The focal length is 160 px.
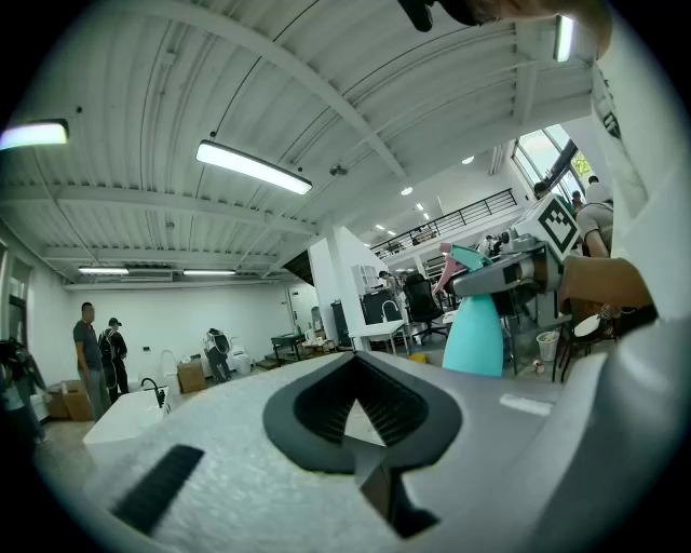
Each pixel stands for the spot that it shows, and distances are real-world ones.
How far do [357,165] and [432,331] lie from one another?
2833 mm

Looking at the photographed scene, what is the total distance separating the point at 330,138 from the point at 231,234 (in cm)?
254.3

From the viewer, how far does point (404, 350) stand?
2.686 metres

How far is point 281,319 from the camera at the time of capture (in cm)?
545.6

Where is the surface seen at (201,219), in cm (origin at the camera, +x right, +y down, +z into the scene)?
(-239.3, -88.5, 201.5)

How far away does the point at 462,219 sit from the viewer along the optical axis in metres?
6.415

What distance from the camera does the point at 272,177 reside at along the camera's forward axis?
143.5 centimetres

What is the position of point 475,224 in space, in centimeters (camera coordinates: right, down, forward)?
(576.8, -232.4, 623.2)

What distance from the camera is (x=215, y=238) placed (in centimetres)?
261.2

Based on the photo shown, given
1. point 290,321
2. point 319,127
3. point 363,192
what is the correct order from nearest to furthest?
point 319,127, point 363,192, point 290,321

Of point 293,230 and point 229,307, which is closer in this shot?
point 293,230

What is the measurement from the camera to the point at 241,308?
4.540 metres

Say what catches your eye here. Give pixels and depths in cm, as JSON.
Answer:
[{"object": "bottle", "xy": [475, 331], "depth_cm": 16.3}]

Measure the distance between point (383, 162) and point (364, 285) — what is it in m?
3.290

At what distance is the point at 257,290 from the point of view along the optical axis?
16.811 ft

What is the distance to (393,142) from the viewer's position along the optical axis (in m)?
1.671

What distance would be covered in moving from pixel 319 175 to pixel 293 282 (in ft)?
14.240

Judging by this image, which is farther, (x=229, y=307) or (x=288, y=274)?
(x=288, y=274)
